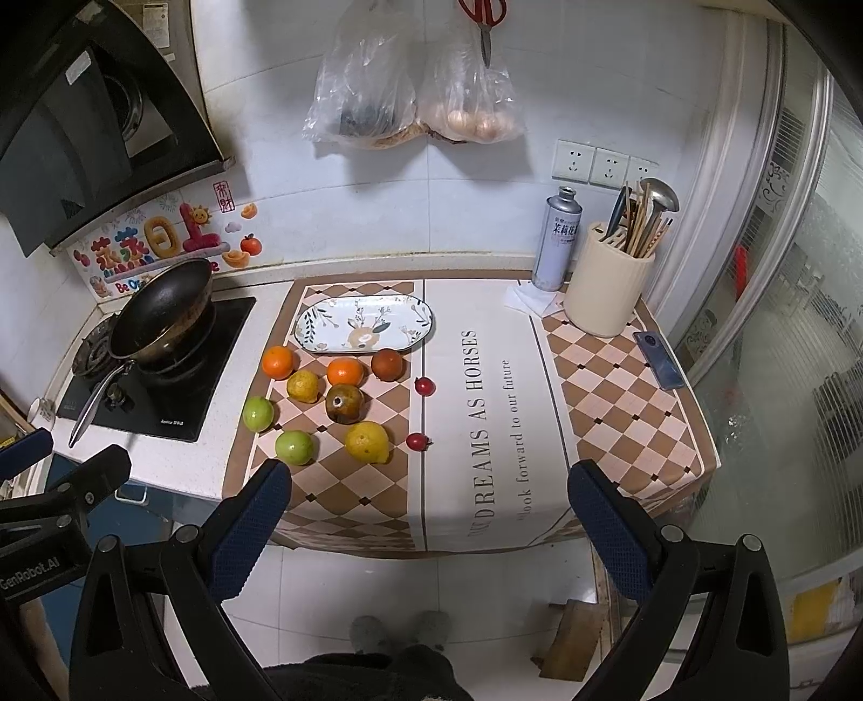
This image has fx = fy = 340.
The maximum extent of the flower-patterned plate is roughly 278 mm.
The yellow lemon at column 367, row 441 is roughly 62 mm across.
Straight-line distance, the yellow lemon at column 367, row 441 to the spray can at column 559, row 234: 543 mm.
